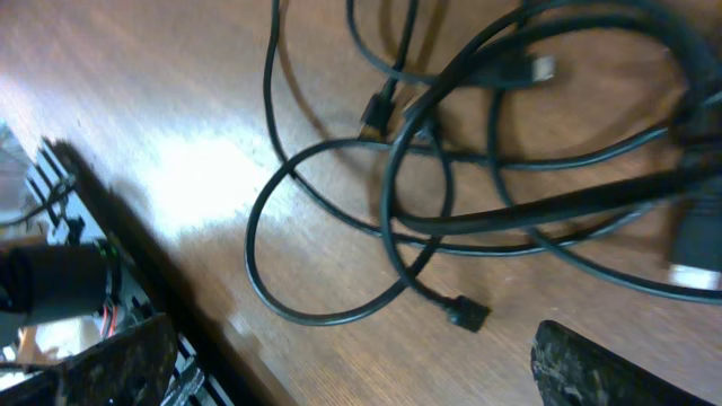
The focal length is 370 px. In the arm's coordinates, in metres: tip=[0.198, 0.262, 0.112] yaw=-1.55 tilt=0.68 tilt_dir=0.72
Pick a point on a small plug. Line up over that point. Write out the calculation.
Small plug: pixel (467, 314)
Where the gripper would land: (460, 279)
Error right in the picture ~ 0.007 m
Error up in the picture ~ -0.014 m
Picture right, in the arm's axes = (cos(yaw), sin(yaw)) = (cos(-1.55), sin(-1.55)) = (0.021, -1.000)
Picture up, in the arm's axes = (-sin(yaw), cos(yaw)) = (1.000, 0.021)
Move = error right * picture right + error up * picture up = 0.007 * (0.021, -1.000) + (-0.014) * (1.000, 0.021) = (-0.014, -0.007) m
New position = tip + move = (0.198, 0.262) + (-0.014, -0.007) = (0.184, 0.255) m
Distance to move = sqrt((-0.014)**2 + (-0.007)**2) = 0.016 m
Lined up to begin with (within 0.02 m)? 0.016 < 0.02, so yes
